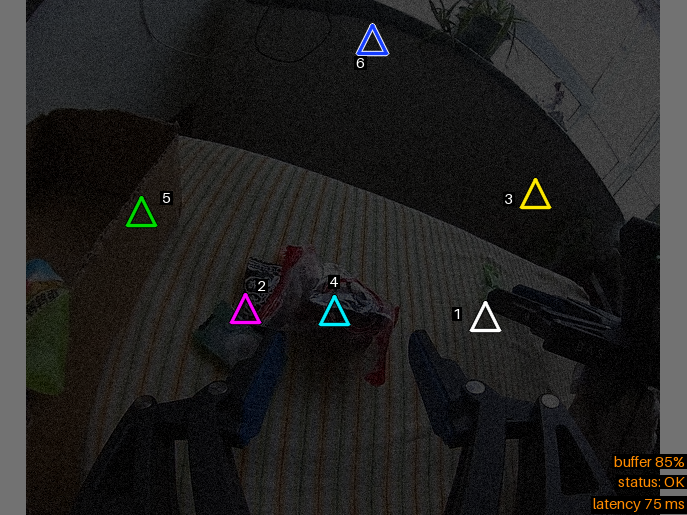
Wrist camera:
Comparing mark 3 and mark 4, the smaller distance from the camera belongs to mark 4.
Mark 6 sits sixteen inches from the camera.
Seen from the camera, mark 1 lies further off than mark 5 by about five inches.
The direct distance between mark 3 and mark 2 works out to thirty-two inches.
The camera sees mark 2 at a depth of five inches.
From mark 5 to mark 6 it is twenty-one inches.
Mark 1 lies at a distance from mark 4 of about six inches.
